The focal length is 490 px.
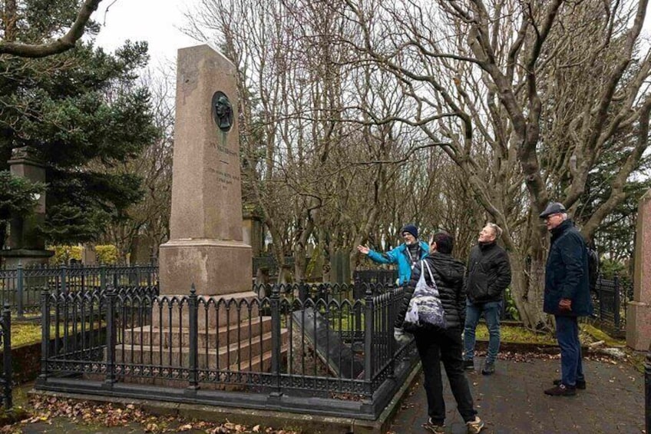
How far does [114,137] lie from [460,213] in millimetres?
15042

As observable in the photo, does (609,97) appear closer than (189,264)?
No

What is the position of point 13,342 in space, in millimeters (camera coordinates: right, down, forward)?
(-5033, 2031, 7891)

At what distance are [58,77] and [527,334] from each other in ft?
53.0

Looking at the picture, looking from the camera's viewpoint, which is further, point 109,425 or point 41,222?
point 41,222

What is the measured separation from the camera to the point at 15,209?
44.8 ft

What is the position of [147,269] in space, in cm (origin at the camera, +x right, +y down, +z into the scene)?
(-445, 131, 1224)

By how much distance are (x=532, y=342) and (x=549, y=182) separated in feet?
22.9

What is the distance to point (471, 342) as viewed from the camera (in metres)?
7.34

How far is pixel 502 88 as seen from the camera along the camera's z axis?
8062 mm

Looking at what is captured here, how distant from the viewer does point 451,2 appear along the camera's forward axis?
25.1ft

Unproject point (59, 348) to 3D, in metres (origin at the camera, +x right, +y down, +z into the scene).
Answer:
(-3.66, 1.80, 6.73)

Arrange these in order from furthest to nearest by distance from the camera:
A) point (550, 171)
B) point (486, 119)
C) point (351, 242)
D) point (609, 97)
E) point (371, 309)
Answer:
1. point (351, 242)
2. point (486, 119)
3. point (550, 171)
4. point (609, 97)
5. point (371, 309)

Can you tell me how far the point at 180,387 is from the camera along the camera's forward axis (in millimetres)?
5867

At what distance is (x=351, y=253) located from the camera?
16078mm

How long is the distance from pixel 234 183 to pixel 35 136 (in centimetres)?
1095

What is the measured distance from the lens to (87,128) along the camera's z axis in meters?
15.6

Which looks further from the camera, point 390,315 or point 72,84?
point 72,84

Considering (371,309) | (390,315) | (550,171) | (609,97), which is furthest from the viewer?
(550,171)

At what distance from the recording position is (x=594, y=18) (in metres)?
9.56

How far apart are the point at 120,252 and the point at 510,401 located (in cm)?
2728

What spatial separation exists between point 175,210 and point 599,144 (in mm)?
7563

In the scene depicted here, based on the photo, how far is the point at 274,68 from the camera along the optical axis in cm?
1469
